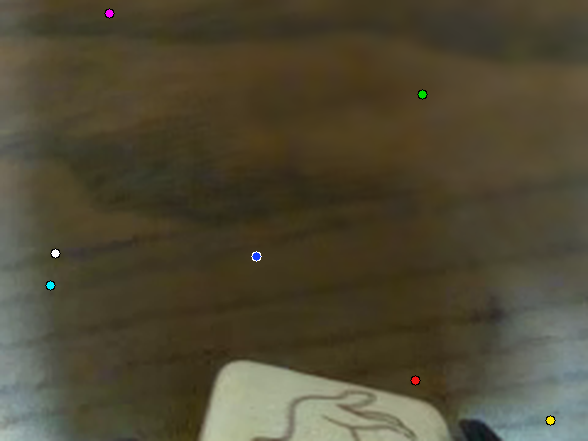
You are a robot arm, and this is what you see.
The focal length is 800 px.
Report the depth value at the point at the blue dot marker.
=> 0.098m
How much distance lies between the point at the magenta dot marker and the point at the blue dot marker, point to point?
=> 0.034m
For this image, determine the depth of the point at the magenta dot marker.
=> 0.093m
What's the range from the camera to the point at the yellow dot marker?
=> 0.102m
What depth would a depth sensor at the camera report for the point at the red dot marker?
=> 0.102m
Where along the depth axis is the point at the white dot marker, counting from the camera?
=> 0.099m
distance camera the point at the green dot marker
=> 0.094m
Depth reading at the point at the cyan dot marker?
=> 0.100m
